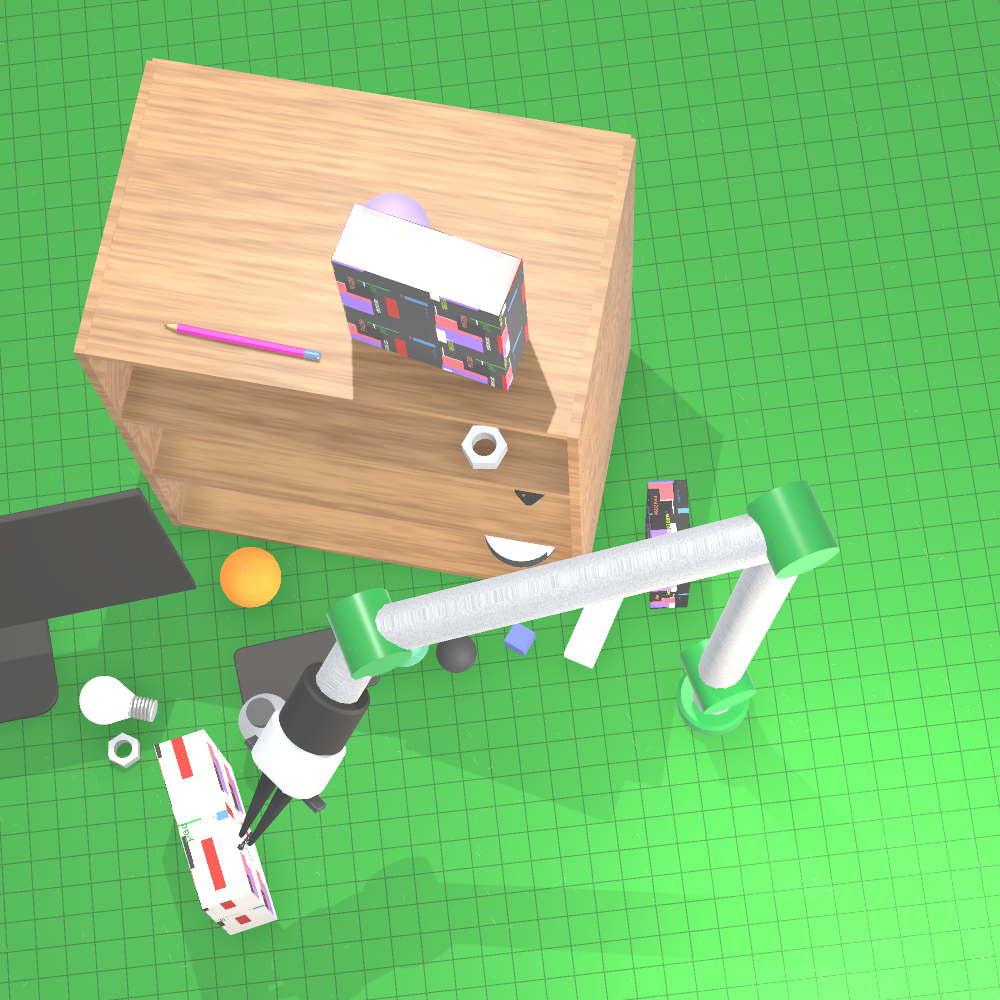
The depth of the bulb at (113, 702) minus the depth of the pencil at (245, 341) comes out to 0.46 meters.
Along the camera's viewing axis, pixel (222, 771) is 2.75 meters out.
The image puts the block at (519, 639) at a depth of 2.89 meters.
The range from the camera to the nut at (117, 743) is 2.89 meters.
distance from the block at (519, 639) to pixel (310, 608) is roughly 0.24 meters
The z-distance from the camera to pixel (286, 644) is 2.92 meters.
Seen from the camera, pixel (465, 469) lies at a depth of 2.57 meters.
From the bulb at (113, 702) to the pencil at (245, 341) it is 0.62 meters.
